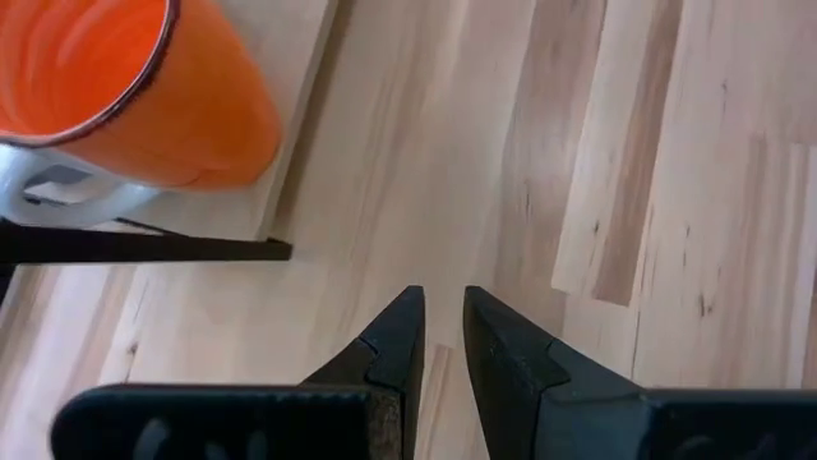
Query: If the handle located at [83, 215] were dragged vertically to the bottom of the photo, would the bottom-right quarter contain it?
Result: No
Query: Suppose both were swapped for identical balls at the same spots. Which ball would appear larger, the orange mug located at [137, 104] or the handle located at [83, 215]?
Result: The orange mug
Query: Using the usual image convention with the origin at the top-left corner, which has a greater row index: the orange mug located at [137, 104] or the handle located at [83, 215]?
Result: The handle
Query: To tow the handle located at [83, 215] toward the nearer side edge of the picture, do you pull it left?
Result: Yes
